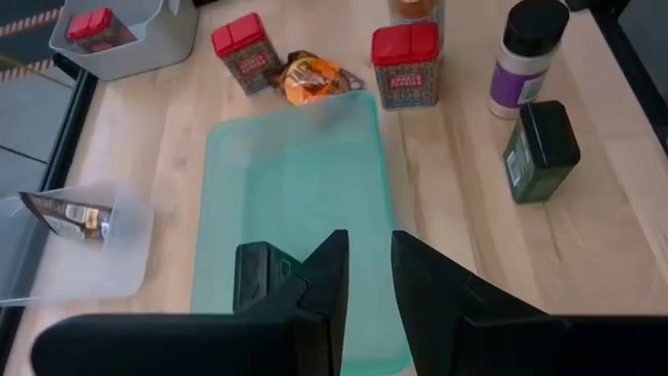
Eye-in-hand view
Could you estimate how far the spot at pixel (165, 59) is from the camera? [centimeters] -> 52.5 cm
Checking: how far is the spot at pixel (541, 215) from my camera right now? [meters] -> 0.312 m
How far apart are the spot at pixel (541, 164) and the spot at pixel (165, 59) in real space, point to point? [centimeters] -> 53.5 cm
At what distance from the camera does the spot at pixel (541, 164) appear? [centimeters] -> 25.4 cm
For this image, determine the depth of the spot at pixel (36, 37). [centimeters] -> 241.1 cm
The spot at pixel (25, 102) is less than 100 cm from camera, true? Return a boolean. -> false
